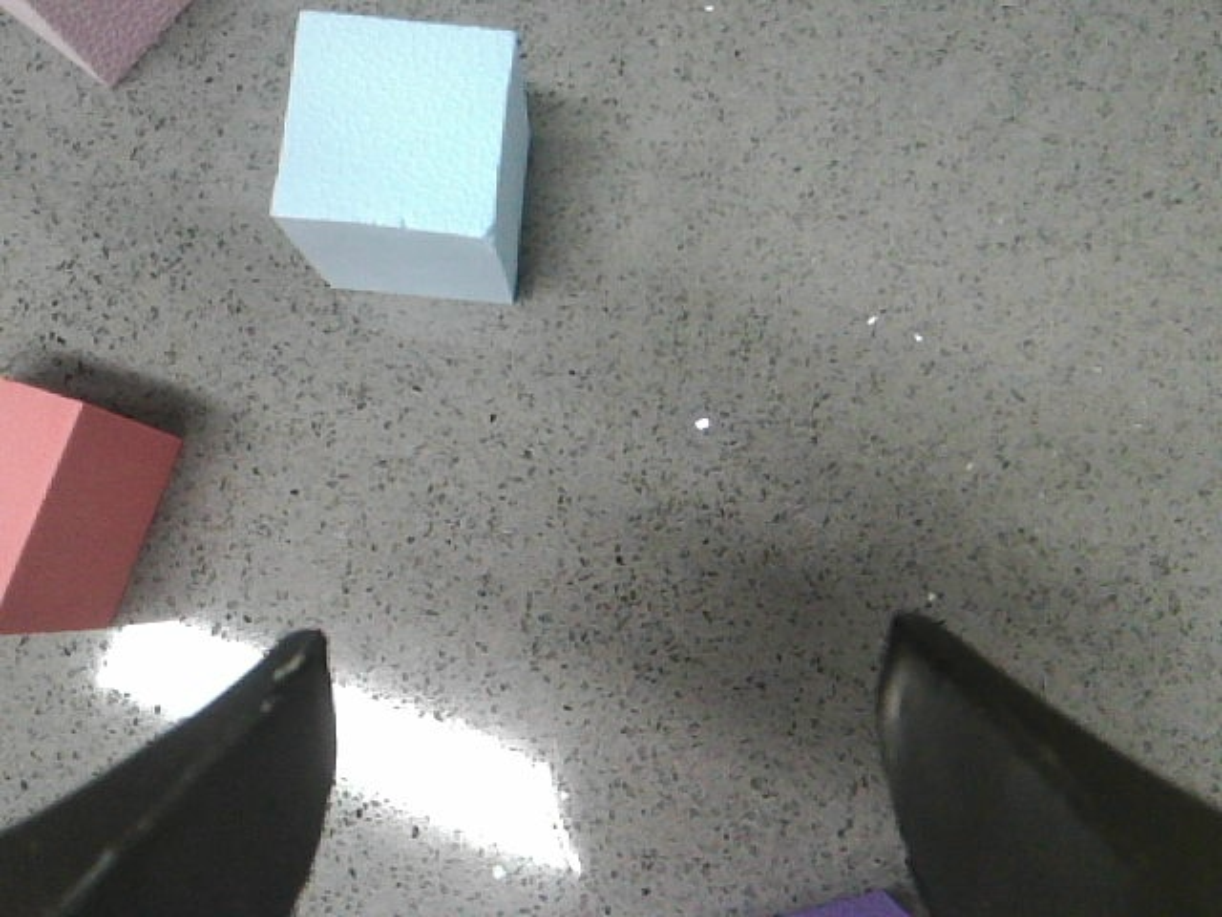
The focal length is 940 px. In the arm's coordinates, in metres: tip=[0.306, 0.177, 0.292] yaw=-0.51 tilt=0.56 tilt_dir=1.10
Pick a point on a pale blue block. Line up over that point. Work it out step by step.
Pale blue block: pixel (401, 180)
Where the gripper would land: (639, 656)
Gap right in the picture ≈ -0.059 m
Gap up in the picture ≈ 0.124 m
Picture right, in the arm's axes = (cos(yaw), sin(yaw)) = (cos(-0.51), sin(-0.51)) = (0.873, -0.488)
Picture up, in the arm's axes = (-sin(yaw), cos(yaw)) = (0.488, 0.873)
Move = gap right * picture right + gap up * picture up = -0.059 * (0.873, -0.488) + 0.124 * (0.488, 0.873) = (0.009, 0.137) m
Target = tip + move = (0.306, 0.177) + (0.009, 0.137) = (0.315, 0.314) m
Length of the move = sqrt(0.009^2 + 0.137^2) = 0.137 m
Lined up to begin with (within 0.02 m)? 0.137 >= 0.02, so no
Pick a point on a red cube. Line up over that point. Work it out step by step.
Red cube: pixel (83, 469)
Where the gripper would land: (639, 656)
Gap right in the picture ≈ -0.145 m
Gap up in the picture ≈ 0.053 m
Picture right, in the arm's axes = (cos(yaw), sin(yaw)) = (cos(-0.51), sin(-0.51)) = (0.873, -0.488)
Picture up, in the arm's axes = (-sin(yaw), cos(yaw)) = (0.488, 0.873)
Move = gap right * picture right + gap up * picture up = -0.145 * (0.873, -0.488) + 0.053 * (0.488, 0.873) = (-0.101, 0.117) m
Target = tip + move = (0.306, 0.177) + (-0.101, 0.117) = (0.205, 0.294) m
Length of the move = sqrt((-0.101)^2 + 0.117^2) = 0.155 m
Lined up to begin with (within 0.02 m)? 0.155 >= 0.02, so no
